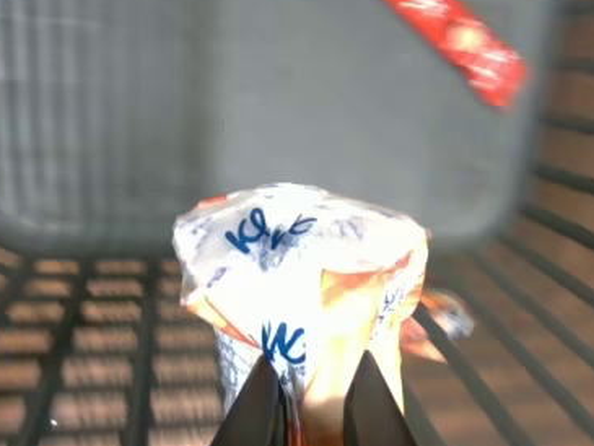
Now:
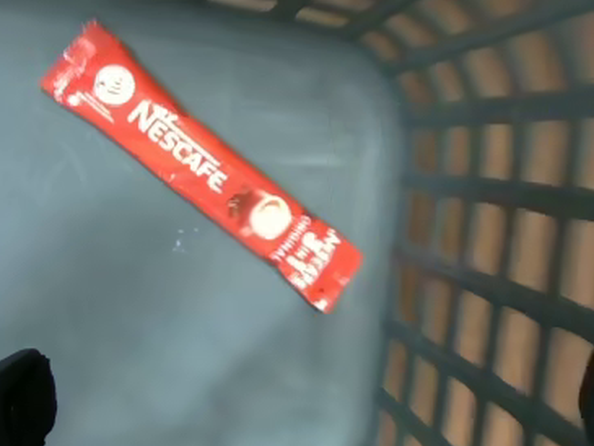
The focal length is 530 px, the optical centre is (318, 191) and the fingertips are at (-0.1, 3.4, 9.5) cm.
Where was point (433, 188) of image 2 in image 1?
[584, 14]
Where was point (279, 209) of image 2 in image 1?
[472, 32]
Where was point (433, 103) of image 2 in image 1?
out of view
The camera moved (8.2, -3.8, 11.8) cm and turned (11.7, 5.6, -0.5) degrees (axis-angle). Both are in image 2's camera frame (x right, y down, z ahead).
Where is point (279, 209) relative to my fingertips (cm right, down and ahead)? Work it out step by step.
In image 1: (472, 32)
Lens distortion: small
With the camera's turn undone = (472, 32) rotated by (-11.7, -5.6, 0.5) degrees = (413, 148)
Parallax in x = 413 − 279 = 134 px
Pixels from centre = 413 − 318 = 95 px
Depth = (focal length × move right − pixels from centre × move ahead) / parallax = (530 × 8.2 − 95 × 11.8) / 134 = (4346 − 1121) / 134 = 3225 / 134 = 24.1 cm
Right of the camera = (x − centre x) × depth / focal length = (279 − 318) × 24.1 / 530 = -1.8 cm
Down from the camera = (y − centre y) × depth / focal length = (209 − 191) × 24.1 / 530 = 0.8 cm
From the fingertips = (right, down, depth) − fingertips = (-1.8, 0.8, 24.1) − (-0.1, 3.4, 9.5) = (-1.7, -2.6, 14.6) cm
If I closed now, would that point be between the fingertips? no
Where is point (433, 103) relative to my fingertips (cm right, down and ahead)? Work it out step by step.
In image 1: out of view, so can't triangulate
Estimated depth ≈ 22.2 cm
Right of the camera = (x − centre x) × depth / focal length = (433 − 318) × 22.2 / 530 = 4.8 cm
Down from the camera = (y − centre y) × depth / focal length = (103 − 191) × 22.2 / 530 = -3.7 cm
From the fingertips = (right, down, depth) − fingertips = (4.8, -3.7, 22.2) − (-0.1, 3.4, 9.5) = (4.9, -7.1, 12.7) cm
If I closed now, would that point be between the fingertips? no
